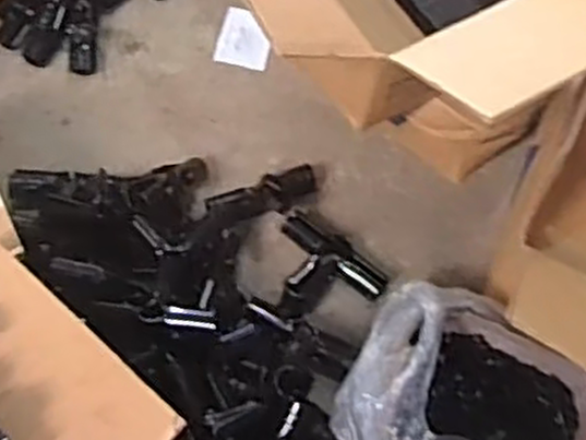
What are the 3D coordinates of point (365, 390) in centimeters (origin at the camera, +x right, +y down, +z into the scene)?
(6.7, 16.0, 82.3)

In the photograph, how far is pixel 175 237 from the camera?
0.91 metres

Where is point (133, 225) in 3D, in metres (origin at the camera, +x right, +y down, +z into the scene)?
(-0.169, 0.006, 0.911)

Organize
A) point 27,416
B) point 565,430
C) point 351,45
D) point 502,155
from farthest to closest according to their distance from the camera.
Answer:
point 502,155 → point 565,430 → point 351,45 → point 27,416

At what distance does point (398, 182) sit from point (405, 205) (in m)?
0.03

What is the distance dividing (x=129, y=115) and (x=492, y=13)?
44.8 cm

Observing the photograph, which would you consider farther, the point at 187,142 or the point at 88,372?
the point at 187,142

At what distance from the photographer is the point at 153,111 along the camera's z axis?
1063 millimetres

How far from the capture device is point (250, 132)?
1066 mm

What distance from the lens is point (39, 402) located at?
0.71 metres

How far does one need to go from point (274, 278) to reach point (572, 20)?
40.6 centimetres

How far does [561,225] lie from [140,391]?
0.54 metres

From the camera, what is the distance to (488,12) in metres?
0.86

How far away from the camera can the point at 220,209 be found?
955 millimetres

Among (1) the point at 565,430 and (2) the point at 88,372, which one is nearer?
(2) the point at 88,372

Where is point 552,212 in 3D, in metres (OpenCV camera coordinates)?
(0.298, -0.009, 1.015)

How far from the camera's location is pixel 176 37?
1124 mm

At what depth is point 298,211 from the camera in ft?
3.20

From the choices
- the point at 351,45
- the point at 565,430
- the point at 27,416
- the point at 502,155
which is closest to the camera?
the point at 27,416

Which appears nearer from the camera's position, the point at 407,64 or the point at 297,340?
the point at 407,64

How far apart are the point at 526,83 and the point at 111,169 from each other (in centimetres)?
48.5

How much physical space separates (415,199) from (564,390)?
0.909 ft

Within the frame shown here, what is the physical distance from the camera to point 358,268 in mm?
958
